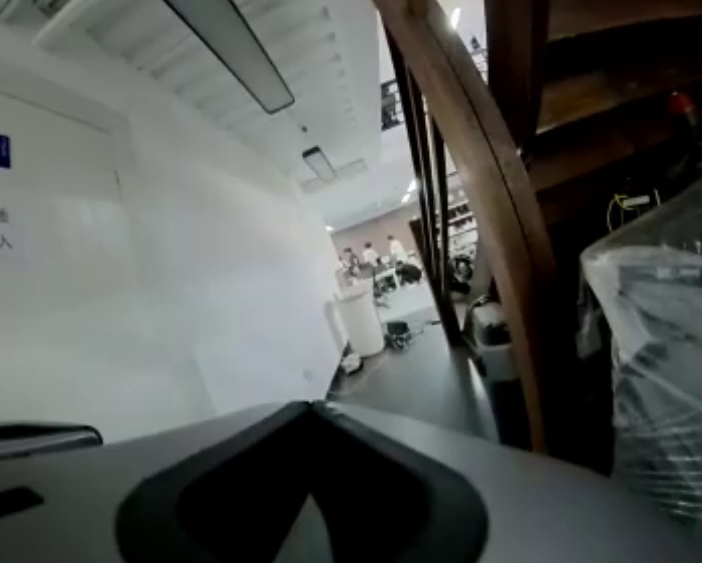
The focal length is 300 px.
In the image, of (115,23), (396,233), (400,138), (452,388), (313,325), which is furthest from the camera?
(396,233)

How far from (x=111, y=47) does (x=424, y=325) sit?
400.2cm

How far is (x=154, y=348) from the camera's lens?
0.974 metres

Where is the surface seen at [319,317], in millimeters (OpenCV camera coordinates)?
(-330, 392, 3254)

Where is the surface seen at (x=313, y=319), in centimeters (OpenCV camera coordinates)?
(-36.7, 38.5, 302.2)

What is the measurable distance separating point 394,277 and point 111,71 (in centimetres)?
506.1

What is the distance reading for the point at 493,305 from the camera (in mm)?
1481

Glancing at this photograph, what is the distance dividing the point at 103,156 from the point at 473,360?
281.2 cm

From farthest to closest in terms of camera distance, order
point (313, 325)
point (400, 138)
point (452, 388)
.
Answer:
point (400, 138) > point (313, 325) > point (452, 388)

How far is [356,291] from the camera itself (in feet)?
11.631

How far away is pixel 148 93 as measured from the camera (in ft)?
4.318

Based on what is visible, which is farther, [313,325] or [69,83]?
[313,325]

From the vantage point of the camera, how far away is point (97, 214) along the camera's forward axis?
0.859 meters

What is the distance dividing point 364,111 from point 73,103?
8.311ft

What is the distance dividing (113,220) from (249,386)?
41.08 inches

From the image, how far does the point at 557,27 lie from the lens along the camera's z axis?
49.0cm

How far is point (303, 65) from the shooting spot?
188.7 centimetres

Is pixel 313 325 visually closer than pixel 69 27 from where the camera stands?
No

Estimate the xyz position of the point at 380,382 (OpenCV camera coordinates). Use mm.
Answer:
(274, 916, 2745)

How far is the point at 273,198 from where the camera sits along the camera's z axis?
3.024 m

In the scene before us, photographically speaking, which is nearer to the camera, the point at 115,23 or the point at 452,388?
the point at 115,23

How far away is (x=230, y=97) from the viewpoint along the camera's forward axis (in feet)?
6.335

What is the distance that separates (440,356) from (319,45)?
2.766 m
